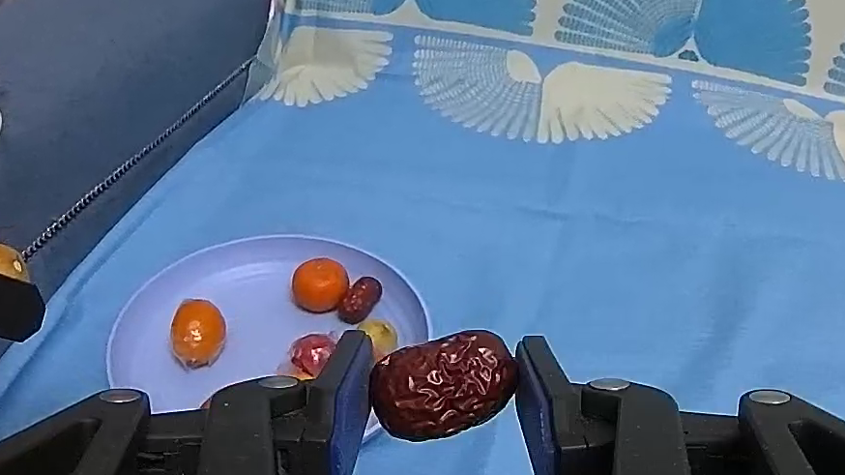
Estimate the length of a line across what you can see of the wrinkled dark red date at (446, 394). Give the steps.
True size: about 1.8 cm
Endpoints: (431, 341), (457, 432)
Size in pixels = sqrt((457 - 431)^2 + (432 - 341)^2) = 95 px
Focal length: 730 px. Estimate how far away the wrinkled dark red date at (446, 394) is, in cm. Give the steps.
Depth = focal length * true size / size in pixels = 730 * 1.8 / 95 = 13.8 cm
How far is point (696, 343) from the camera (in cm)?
44.3
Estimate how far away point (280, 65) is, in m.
0.79
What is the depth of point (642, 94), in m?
0.72
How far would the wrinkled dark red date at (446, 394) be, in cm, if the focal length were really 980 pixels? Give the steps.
Depth = focal length * true size / size in pixels = 980 * 1.8 / 95 = 18.6 cm
